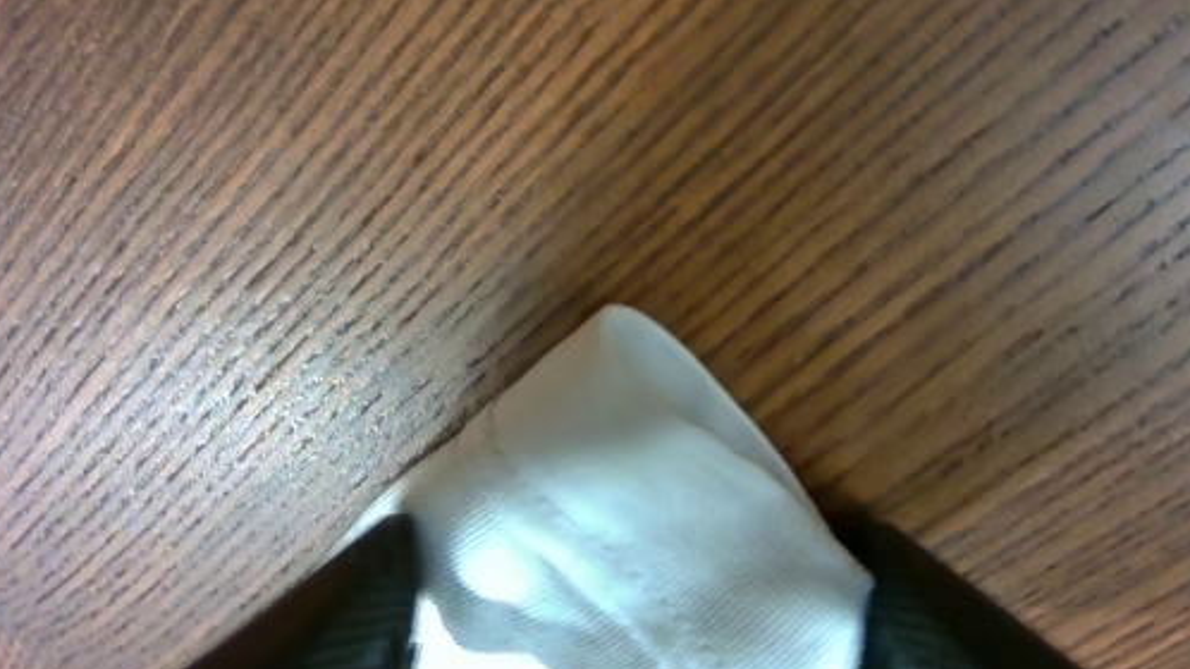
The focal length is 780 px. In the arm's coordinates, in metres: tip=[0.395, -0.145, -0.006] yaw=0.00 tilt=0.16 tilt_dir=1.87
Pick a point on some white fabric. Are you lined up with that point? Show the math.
White fabric: pixel (643, 574)
Where the gripper would land: (648, 554)
Offset right in the picture: about 0.000 m
Offset up in the picture: about 0.001 m
Picture right, in the arm's axes = (cos(yaw), sin(yaw)) = (cos(0.00), sin(0.00)) = (1.000, 0.000)
Picture up, in the arm's axes = (-sin(yaw), cos(yaw)) = (0.000, 1.000)
Move = offset right * picture right + offset up * picture up = 0.000 * (1.000, 0.000) + 0.001 * (0.000, 1.000) = (0.000, 0.001) m
New position = tip + move = (0.395, -0.145) + (0.000, 0.001) = (0.395, -0.144) m
Distance to move = sqrt(0.000^2 + 0.001^2) = 0.001 m
Lined up (within 0.02 m)? 0.001 < 0.02, so yes
